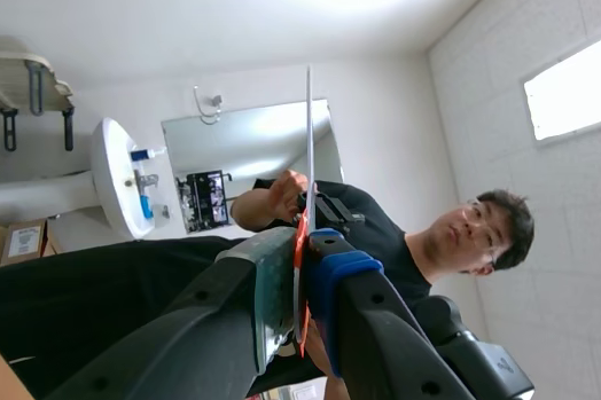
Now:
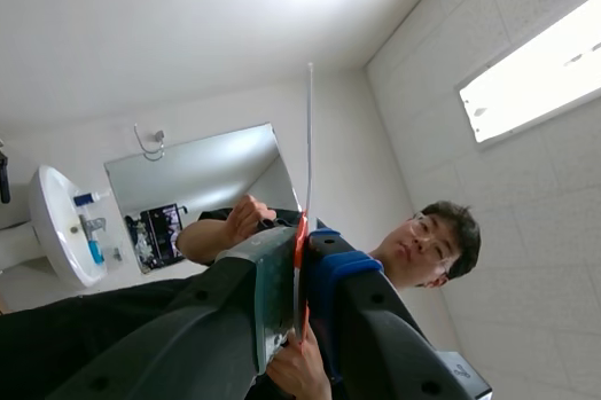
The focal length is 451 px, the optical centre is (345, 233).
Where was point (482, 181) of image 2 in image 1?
[536, 179]
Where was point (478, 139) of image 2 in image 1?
[538, 136]
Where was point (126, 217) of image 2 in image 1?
[176, 177]
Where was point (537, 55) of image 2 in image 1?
out of view
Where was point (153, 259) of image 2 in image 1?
[194, 221]
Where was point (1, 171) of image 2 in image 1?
[68, 119]
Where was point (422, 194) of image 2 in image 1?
[470, 187]
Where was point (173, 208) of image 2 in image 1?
[218, 174]
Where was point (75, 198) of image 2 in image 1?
[131, 153]
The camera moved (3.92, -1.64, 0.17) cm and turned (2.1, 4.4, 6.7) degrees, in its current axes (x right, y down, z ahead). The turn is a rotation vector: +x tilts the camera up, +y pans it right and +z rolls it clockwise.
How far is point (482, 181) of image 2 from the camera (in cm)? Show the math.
In image 1: (536, 179)
Lens distortion: small
With the camera's turn undone = (536, 179) rotated by (-2.1, -4.4, -6.7) degrees = (489, 178)
Disparity in x = 489 - 482 = 7 px, too small to triangulate
Depth ~ 211.6 cm
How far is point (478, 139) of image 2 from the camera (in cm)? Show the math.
In image 1: (538, 136)
Lens distortion: small
With the camera's turn undone = (538, 136) rotated by (-2.1, -4.4, -6.7) degrees = (486, 137)
Disparity in x = 486 - 478 = 8 px, too small to triangulate
Depth ~ 202.8 cm
